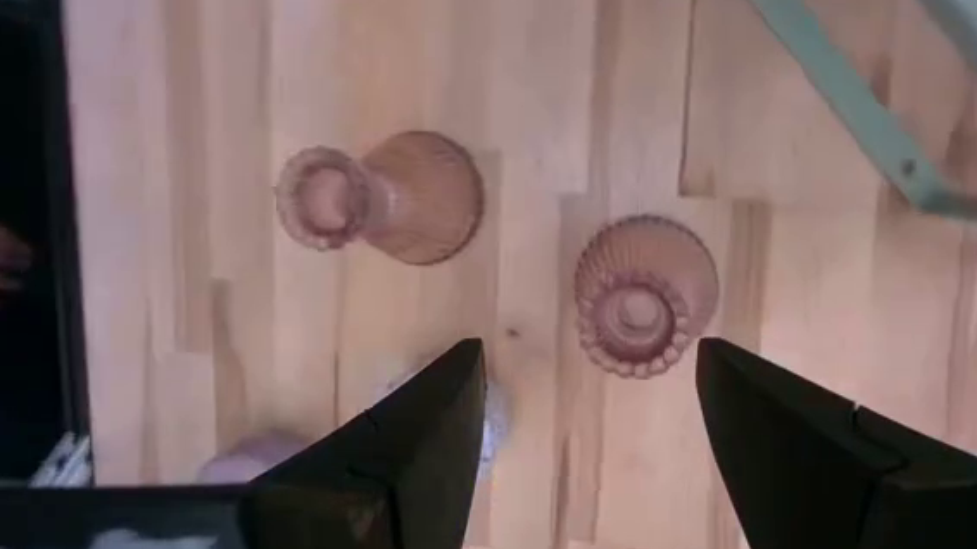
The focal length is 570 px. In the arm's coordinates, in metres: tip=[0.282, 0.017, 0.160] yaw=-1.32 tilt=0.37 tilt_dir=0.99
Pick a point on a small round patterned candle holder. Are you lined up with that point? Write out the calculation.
Small round patterned candle holder: pixel (646, 270)
Going straight down, the gripper lands at: (663, 284)
Error right in the image ≈ -0.009 m
Error up in the image ≈ 0.006 m
Image right, in the arm's axes = (cos(yaw), sin(yaw)) = (cos(-1.32), sin(-1.32)) = (0.248, -0.969)
Image up, in the arm's axes = (-sin(yaw), cos(yaw)) = (0.969, 0.248)
Move = error right × image right + error up × image up = -0.009 × (0.248, -0.969) + 0.006 × (0.969, 0.248) = (0.004, 0.010) m
Target = tip + move = (0.282, 0.017) + (0.004, 0.010) = (0.286, 0.027) m
Length of the move = √(0.004² + 0.010²) = 0.011 m
Lined up (within 0.02 m)? 0.011 < 0.02, so yes
